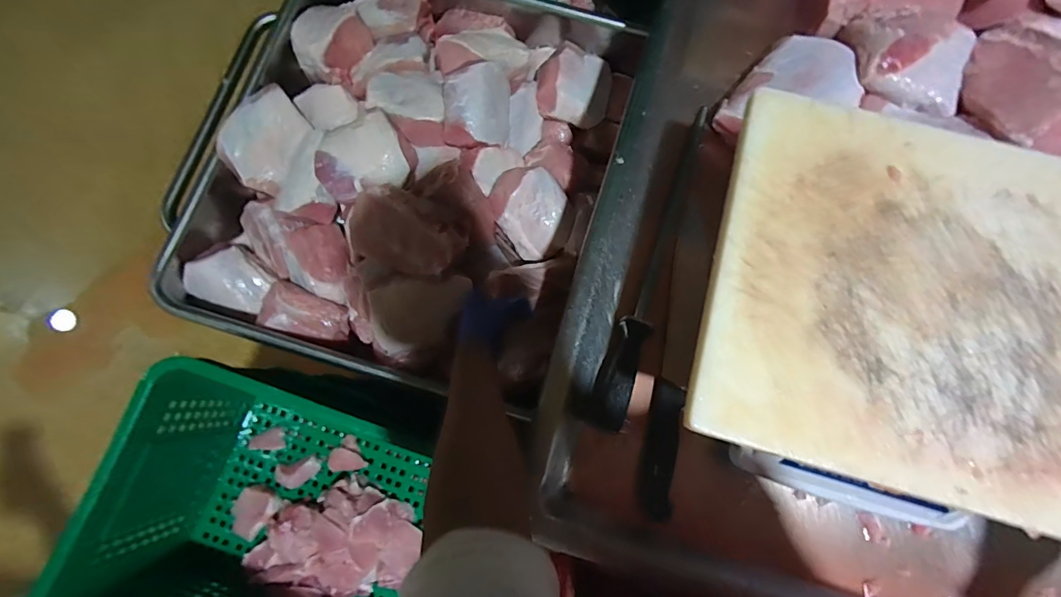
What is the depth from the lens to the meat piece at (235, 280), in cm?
72.0
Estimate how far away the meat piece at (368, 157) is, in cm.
68.1
